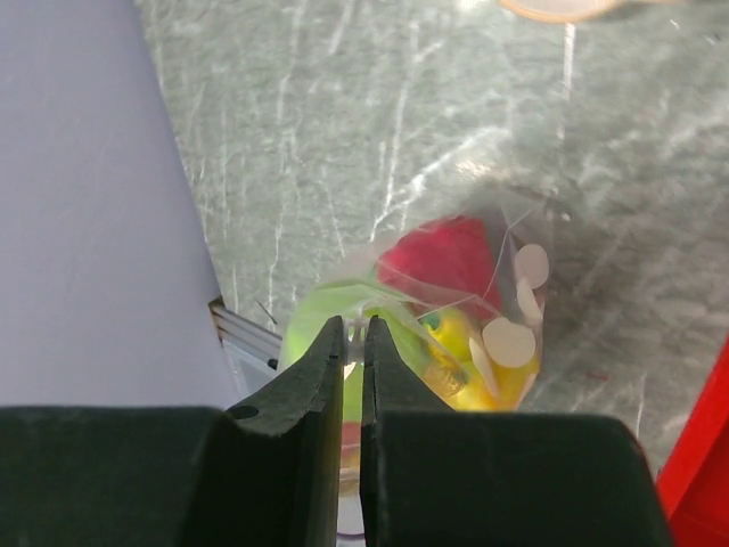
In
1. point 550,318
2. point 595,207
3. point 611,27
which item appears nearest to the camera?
point 611,27

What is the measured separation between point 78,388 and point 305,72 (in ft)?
1.749

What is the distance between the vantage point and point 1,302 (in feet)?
1.724

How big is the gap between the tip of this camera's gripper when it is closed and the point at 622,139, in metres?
0.213

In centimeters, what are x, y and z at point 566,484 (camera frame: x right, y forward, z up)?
(1.3, 3.0, -1.4)

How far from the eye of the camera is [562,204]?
0.303 m

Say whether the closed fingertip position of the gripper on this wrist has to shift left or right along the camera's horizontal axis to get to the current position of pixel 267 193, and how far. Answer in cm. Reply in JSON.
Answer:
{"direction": "left", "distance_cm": 11.7}

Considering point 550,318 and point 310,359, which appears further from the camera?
point 550,318

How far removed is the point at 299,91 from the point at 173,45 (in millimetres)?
207

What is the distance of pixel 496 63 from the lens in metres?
0.290

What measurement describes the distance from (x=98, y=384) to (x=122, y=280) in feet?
0.505

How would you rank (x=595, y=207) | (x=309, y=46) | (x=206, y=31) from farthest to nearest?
1. (x=206, y=31)
2. (x=309, y=46)
3. (x=595, y=207)

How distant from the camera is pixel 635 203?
0.273m

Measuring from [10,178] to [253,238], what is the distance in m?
0.277

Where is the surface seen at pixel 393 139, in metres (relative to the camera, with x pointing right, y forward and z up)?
(0.017, 0.369, 0.109)

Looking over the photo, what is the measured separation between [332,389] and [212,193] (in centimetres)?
56.2

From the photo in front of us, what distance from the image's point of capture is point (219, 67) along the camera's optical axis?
0.472 metres

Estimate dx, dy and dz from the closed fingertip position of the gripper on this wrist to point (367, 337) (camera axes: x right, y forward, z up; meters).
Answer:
(0.004, -0.031, 0.001)

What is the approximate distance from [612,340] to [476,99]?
0.647 feet

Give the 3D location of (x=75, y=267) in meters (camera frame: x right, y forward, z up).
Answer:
(-0.387, 0.576, 0.005)

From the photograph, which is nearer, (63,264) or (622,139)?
(622,139)

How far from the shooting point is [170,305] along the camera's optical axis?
0.690m

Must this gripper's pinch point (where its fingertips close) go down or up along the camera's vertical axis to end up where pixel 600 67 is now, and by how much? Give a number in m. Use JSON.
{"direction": "up", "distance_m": 0.135}

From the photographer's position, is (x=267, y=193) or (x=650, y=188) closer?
(x=650, y=188)

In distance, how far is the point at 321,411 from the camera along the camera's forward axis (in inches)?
2.85

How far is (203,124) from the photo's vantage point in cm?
53.9

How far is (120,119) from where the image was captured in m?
0.573
